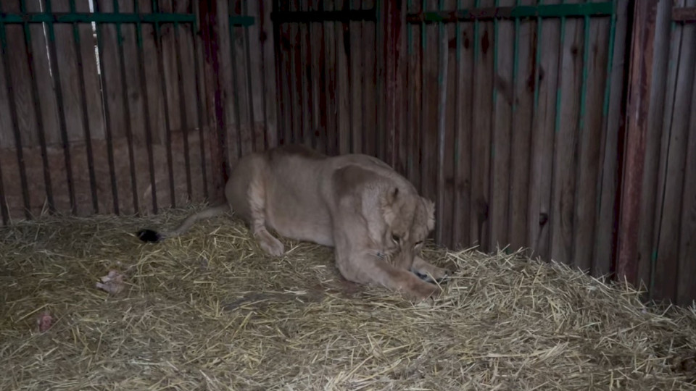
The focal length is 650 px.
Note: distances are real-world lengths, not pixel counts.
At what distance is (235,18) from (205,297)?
3052 mm

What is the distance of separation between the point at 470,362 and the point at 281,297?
4.61 ft

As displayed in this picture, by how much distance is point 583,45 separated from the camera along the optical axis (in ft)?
12.7

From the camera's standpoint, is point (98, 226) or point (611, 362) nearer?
point (611, 362)

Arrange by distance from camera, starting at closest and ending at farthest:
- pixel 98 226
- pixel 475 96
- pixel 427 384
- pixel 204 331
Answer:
pixel 427 384, pixel 204 331, pixel 475 96, pixel 98 226

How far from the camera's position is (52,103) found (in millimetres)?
5430

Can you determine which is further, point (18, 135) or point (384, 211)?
point (18, 135)

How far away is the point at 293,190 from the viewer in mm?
5223

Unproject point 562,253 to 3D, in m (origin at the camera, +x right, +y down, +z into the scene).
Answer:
(1.40, 0.38, 4.25)

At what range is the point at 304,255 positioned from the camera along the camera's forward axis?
503 cm

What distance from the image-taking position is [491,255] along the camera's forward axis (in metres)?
4.65

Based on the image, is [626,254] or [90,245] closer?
[626,254]

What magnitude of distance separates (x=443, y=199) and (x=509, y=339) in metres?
1.67

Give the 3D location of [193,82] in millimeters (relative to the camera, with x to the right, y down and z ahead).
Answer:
(-1432, -1048, 6051)

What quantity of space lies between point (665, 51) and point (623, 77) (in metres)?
0.26

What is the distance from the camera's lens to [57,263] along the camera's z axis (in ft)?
15.3

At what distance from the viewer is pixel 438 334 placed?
359 centimetres

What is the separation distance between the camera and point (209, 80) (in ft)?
19.9

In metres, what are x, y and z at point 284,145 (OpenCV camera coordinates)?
(-0.54, -0.42, 5.53)

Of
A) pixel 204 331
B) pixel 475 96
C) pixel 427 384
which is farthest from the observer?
pixel 475 96

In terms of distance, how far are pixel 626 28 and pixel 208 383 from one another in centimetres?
294

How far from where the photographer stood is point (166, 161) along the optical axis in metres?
6.08

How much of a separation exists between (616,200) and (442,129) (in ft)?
4.78
